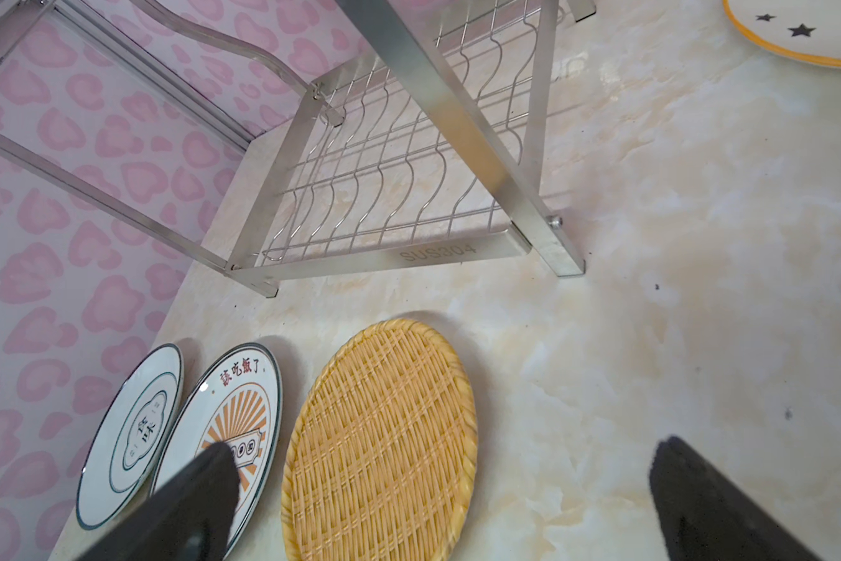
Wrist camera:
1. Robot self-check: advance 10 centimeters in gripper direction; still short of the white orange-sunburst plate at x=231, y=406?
yes
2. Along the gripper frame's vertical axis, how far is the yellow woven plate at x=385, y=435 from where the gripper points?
For the arm to point straight at the yellow woven plate at x=385, y=435, its up/down shift in gripper coordinates is 7.1 inches down.
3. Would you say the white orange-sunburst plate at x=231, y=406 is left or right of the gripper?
Looks like left.
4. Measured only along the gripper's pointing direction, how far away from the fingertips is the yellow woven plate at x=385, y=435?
About 5.9 inches.
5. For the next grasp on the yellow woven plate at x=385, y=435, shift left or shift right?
Pretty sure it's left.
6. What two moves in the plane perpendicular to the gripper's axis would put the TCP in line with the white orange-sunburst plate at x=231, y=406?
Shift 9.0 inches to the left and 10.8 inches down.
